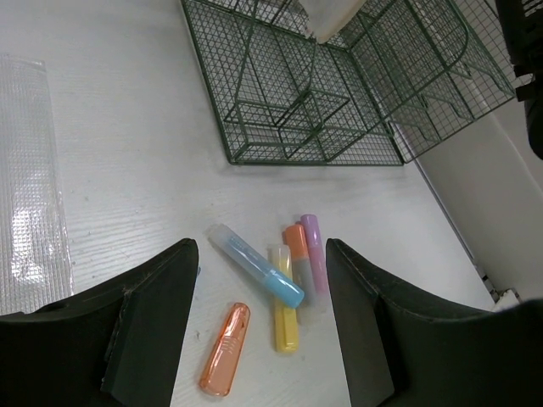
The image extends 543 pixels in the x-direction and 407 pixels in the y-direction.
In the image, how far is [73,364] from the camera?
0.189 feet

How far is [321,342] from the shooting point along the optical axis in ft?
1.232

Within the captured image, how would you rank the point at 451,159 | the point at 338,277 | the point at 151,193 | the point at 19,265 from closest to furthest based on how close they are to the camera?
1. the point at 338,277
2. the point at 19,265
3. the point at 151,193
4. the point at 451,159

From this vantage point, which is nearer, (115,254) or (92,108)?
(115,254)

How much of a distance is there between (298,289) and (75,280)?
206 mm

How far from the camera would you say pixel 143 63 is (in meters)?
0.409

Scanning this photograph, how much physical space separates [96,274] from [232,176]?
7.38 inches

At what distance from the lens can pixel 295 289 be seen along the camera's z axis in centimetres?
34.7

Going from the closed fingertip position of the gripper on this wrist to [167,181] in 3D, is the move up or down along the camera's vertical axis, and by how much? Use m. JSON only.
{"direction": "up", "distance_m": 0.046}

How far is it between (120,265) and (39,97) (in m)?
0.184

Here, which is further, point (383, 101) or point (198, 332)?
point (383, 101)

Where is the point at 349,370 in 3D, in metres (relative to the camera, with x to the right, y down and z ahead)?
(0.024, 0.051, 0.103)

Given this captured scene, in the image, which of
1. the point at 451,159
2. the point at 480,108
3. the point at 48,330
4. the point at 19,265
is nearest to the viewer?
the point at 48,330

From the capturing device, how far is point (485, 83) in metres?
0.629

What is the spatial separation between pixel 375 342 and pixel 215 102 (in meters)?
0.417

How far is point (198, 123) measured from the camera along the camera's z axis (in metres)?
0.416

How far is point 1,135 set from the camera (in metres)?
0.286

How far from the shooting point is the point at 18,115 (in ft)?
0.987

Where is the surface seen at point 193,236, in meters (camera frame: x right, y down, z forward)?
(-0.083, 0.030, 0.346)

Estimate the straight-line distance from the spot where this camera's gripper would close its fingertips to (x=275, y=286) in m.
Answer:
0.204

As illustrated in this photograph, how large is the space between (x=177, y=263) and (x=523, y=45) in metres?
0.247

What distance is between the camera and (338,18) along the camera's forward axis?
0.317 m

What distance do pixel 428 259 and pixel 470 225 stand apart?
0.691 ft

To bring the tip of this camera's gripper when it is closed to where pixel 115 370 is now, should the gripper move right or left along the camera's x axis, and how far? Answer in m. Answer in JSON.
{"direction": "left", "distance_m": 0.029}

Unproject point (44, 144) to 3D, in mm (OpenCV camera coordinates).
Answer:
(-211, -59, 303)

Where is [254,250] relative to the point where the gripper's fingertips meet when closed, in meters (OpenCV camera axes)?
(-0.014, 0.029, 0.208)

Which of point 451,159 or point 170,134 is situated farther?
point 451,159
